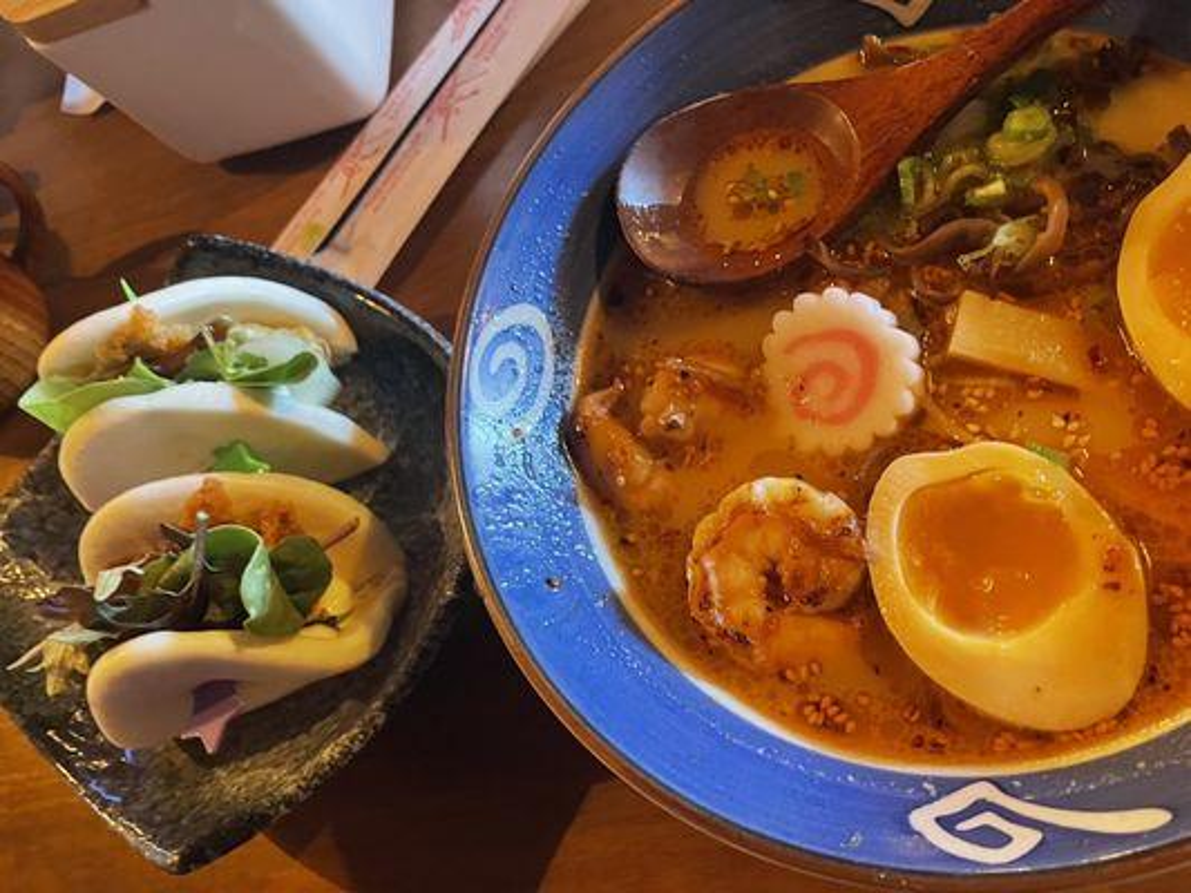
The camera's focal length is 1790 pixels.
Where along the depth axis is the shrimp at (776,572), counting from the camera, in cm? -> 40.0 centimetres
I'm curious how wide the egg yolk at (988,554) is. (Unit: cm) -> 3.5 centimetres
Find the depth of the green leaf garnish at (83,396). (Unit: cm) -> 46.3 centimetres
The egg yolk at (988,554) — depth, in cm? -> 39.7 centimetres
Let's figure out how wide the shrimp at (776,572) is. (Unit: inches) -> 1.7 inches
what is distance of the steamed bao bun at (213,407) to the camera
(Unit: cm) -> 45.6 centimetres
